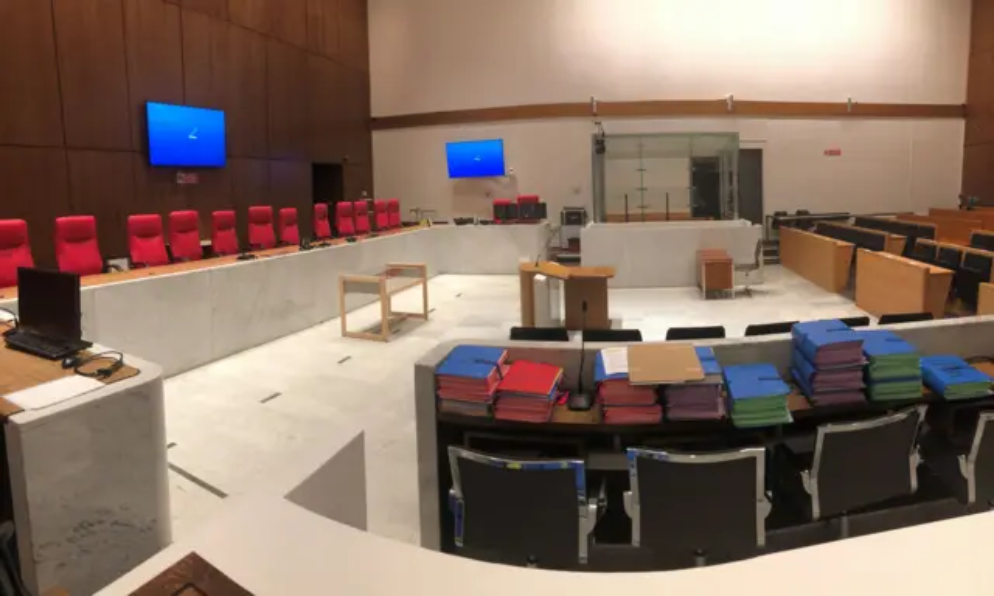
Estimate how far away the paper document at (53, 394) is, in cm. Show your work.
Endpoints: (13, 404), (97, 379)
Actual size ≈ 33.8 cm
Size in pixels = √((97 - 13)² + (404 - 379)²) = 88 px
Focal length ≈ 680 px
Depth = focal length × actual size / size in pixels = 680 × 33.8 / 88 = 261.2 cm
